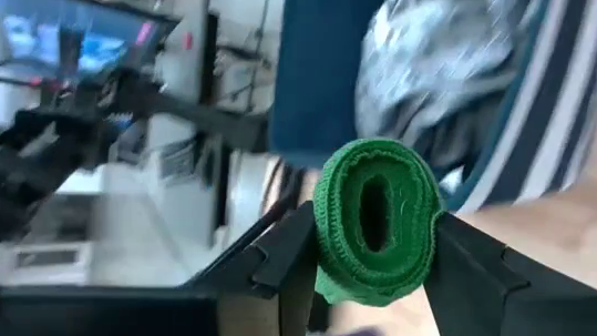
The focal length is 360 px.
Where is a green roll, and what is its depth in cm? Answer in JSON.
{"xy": [378, 197], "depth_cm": 10.1}
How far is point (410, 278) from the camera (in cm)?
8.5
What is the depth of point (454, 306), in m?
0.08
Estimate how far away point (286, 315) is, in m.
0.06
